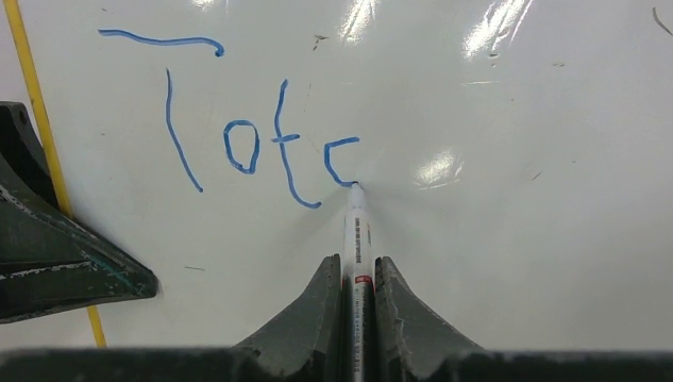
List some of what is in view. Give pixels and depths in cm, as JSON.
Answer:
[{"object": "marker", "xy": [357, 265], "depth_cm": 13.4}]

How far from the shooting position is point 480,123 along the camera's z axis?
0.684 ft

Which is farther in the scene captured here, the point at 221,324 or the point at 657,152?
the point at 221,324

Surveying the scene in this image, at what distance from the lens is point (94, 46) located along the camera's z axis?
21.2 centimetres

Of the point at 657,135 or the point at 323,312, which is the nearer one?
the point at 323,312

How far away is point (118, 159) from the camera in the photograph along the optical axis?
23.4 cm

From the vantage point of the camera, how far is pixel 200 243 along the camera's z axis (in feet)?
0.820

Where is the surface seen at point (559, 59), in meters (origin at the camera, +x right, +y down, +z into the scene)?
(0.096, -0.056, 0.193)

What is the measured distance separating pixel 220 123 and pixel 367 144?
6.9 centimetres

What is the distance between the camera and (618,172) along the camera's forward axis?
21.1cm

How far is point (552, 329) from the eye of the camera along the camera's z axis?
256 millimetres

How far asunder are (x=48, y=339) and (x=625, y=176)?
0.399 m

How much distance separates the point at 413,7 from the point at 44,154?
209 mm

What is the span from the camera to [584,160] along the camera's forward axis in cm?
21.1

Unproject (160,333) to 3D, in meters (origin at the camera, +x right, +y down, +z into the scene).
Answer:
(-0.107, 0.087, 0.281)

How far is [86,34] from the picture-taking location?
210 mm

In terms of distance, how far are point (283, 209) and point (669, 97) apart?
0.185 m
